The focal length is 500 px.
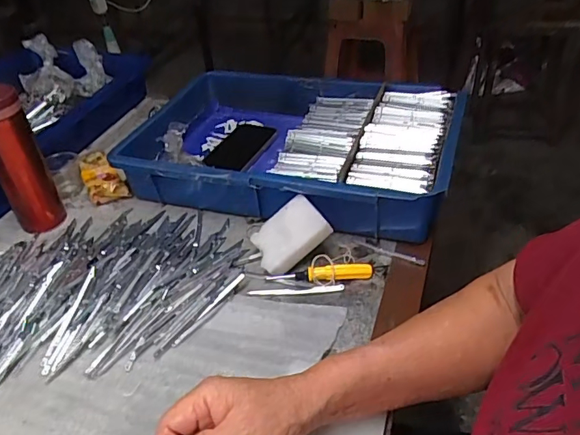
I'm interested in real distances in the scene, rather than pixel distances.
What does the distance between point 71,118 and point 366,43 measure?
984 mm

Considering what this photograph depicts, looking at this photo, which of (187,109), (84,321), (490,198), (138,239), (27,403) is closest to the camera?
(27,403)

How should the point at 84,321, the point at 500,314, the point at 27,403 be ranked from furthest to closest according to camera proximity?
the point at 84,321, the point at 27,403, the point at 500,314

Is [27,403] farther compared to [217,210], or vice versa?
[217,210]

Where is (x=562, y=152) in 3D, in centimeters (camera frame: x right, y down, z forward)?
(84.0, -20.0, 154.4)

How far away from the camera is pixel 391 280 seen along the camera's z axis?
20.88 inches

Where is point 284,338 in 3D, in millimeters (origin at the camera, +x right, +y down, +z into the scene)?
(-5, 117, 476)

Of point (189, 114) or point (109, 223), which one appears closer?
point (109, 223)

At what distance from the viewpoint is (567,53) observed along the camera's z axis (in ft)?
4.95

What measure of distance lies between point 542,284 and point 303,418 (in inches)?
6.91

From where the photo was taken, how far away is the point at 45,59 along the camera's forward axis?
876 mm

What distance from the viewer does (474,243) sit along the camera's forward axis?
4.472ft

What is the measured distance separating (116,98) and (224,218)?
33.4 cm

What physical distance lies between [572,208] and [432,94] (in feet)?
3.42

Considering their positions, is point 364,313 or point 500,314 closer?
point 500,314

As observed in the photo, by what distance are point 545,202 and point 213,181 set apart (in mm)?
1313

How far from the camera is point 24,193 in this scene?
2.028 feet

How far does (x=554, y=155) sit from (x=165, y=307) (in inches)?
56.42

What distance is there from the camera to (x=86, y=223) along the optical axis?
2.125 feet

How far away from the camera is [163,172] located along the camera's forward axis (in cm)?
60.9

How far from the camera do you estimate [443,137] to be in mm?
604

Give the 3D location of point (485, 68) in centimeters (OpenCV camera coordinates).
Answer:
(61.4, -46.6, 156.4)

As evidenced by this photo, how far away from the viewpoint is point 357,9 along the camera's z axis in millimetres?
1458
